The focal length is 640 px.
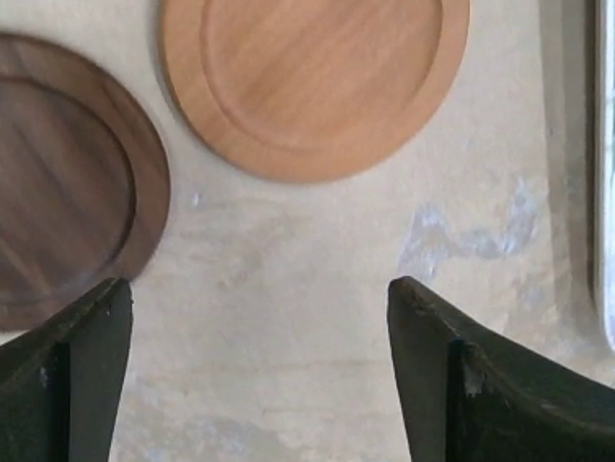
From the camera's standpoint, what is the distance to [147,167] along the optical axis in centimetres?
17.9

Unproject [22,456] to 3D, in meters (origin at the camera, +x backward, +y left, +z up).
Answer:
(-0.081, 0.037, -0.029)

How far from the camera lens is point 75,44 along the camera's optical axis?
6.41 inches

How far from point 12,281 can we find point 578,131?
194 millimetres

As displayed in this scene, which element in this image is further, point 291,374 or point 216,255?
point 291,374

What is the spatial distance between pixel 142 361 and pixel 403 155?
0.368 ft

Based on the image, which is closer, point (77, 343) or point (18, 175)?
point (77, 343)

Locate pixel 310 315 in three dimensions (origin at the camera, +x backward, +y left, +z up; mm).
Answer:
(-232, -1, -30)

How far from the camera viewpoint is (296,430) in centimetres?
25.7

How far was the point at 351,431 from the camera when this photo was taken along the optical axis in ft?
0.879

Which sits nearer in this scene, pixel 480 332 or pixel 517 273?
pixel 480 332

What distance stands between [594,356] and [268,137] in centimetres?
19.5

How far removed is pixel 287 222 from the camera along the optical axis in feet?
0.689

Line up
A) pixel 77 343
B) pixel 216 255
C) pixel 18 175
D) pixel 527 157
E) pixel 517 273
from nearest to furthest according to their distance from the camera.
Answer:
pixel 77 343, pixel 18 175, pixel 216 255, pixel 527 157, pixel 517 273

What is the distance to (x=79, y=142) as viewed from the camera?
0.170m

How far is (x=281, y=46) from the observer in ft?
0.574

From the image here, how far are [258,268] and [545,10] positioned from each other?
122 mm

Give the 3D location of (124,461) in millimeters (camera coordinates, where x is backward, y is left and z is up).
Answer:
(-237, 69, -86)

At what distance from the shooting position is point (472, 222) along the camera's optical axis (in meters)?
0.235

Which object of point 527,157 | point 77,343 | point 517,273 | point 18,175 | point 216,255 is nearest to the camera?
point 77,343

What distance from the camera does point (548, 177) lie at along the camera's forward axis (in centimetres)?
23.6

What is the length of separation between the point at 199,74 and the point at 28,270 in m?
0.076

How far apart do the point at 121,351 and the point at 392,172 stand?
111 mm
